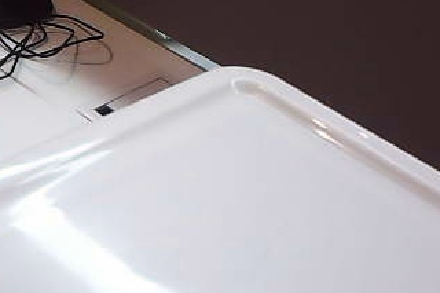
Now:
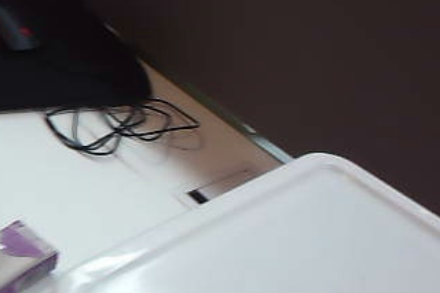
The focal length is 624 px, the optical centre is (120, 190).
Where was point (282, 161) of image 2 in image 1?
[200, 67]
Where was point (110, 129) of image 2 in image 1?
[6, 52]
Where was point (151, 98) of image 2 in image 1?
[53, 14]
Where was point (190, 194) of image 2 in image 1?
[97, 110]
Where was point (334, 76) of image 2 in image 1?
out of view
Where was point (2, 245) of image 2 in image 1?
out of view
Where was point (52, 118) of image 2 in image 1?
out of view
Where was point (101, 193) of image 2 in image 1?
out of view
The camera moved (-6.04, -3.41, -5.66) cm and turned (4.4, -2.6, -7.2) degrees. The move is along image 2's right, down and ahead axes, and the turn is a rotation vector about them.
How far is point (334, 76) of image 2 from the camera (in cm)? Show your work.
Match in image 1: out of view, so can't triangulate
Depth by eye ≈ 60.6 cm
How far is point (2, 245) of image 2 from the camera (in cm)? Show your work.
Match in image 1: out of view, so can't triangulate
Depth by eye ≈ 52.0 cm
